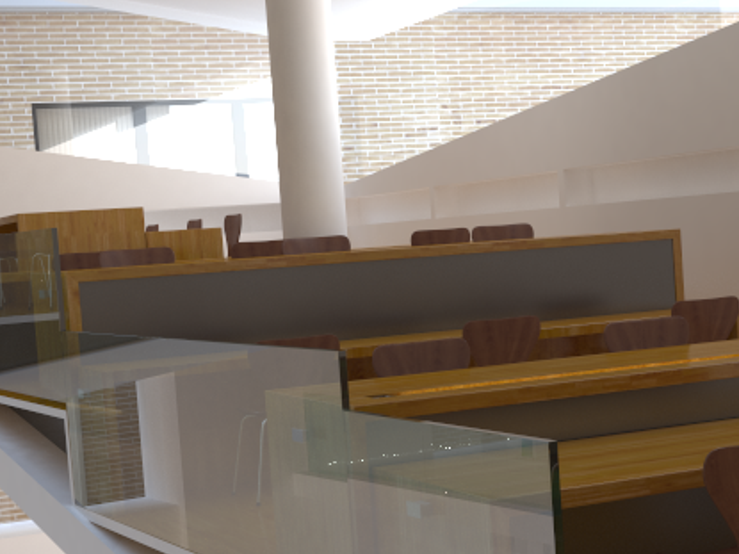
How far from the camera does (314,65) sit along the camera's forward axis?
10.4 metres

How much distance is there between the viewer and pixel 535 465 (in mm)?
3555

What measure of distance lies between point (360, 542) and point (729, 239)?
17.0 feet

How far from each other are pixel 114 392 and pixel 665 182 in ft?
15.8

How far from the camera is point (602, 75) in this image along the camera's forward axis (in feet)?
34.5

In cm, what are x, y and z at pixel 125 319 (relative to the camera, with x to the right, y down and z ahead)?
(-108, 19, 713)

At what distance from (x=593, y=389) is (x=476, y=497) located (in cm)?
107

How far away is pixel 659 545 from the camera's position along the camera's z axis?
15.8 ft

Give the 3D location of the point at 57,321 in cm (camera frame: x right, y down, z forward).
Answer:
(-136, 20, 704)

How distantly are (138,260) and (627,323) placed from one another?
3032mm

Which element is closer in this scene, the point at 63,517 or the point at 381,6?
the point at 63,517

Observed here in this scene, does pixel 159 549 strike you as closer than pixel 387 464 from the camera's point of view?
No

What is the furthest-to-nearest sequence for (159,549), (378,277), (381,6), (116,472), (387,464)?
(381,6) → (378,277) → (116,472) → (159,549) → (387,464)

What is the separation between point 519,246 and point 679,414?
3.01 meters

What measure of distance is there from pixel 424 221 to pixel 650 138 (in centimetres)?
359

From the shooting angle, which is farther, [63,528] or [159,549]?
[63,528]

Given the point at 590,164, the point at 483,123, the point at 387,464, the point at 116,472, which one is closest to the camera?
the point at 387,464

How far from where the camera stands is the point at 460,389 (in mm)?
4746

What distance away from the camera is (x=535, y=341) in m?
7.11

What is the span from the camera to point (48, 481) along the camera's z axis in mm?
7445

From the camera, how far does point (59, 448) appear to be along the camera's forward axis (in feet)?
26.5

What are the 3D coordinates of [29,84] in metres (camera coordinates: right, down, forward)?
(-2.97, -1.68, 14.19)

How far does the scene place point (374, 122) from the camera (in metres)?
14.3
